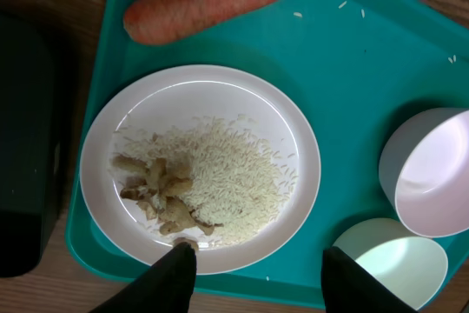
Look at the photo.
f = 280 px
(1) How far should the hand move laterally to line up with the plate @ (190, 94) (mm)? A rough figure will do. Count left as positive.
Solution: 51
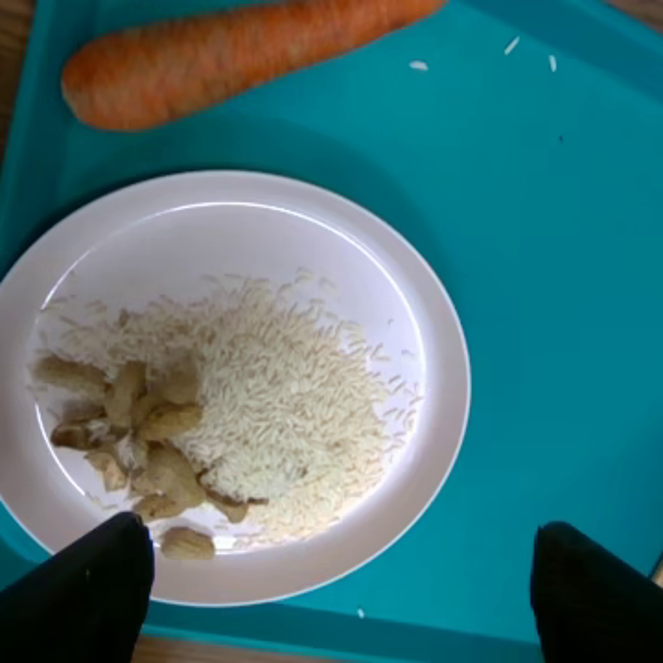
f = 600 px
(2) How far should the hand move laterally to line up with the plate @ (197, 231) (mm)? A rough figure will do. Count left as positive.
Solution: 52
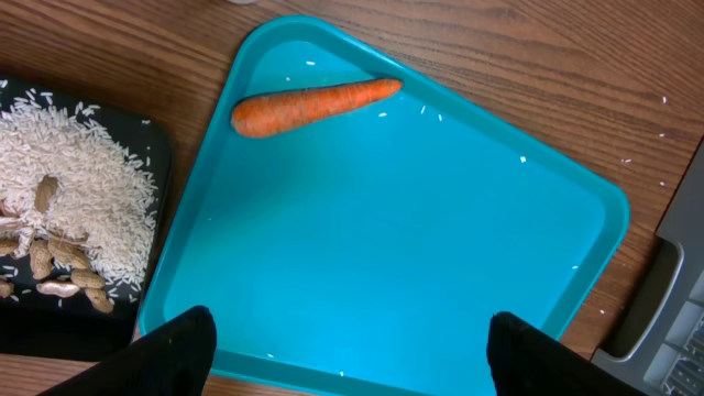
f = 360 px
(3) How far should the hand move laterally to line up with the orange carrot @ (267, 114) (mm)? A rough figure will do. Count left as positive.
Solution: 58
